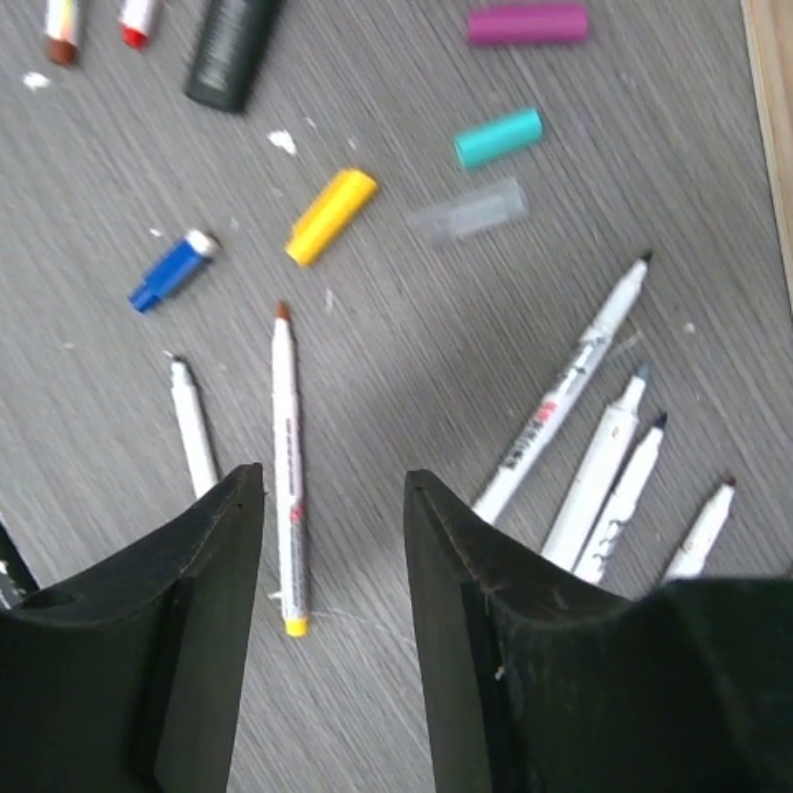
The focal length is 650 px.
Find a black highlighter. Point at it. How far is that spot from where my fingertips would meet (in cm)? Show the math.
Where the fingertips would meet: at (331, 481), depth: about 14.9 cm
Black highlighter: at (238, 25), depth: about 23.7 cm
Forward = object depth - fingertip depth = 23.7 - 14.9 = 8.8 cm
Right of the fingertips: about -3.6 cm
Down from the fingertips: about -15.7 cm
Straight-line distance = sqrt(forward^2 + right^2 + down^2) = sqrt(8.8^2 + (-3.6)^2 + (-15.7)^2) = 18.4 cm
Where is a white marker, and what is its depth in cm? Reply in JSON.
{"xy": [598, 337], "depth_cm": 23.8}
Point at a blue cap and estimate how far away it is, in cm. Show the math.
Pixel: (479, 144)
Edge pixels: (458, 153), (540, 122)
Span in the image = sqrt((540 - 458)^2 + (153 - 122)^2) = 88 px
True span: about 3.1 cm
Depth = focal length * true span / span in the image = 650 * 3.1 / 88 = 22.9 cm
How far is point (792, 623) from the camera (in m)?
0.033
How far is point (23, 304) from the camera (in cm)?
27.4
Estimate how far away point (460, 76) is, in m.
0.243
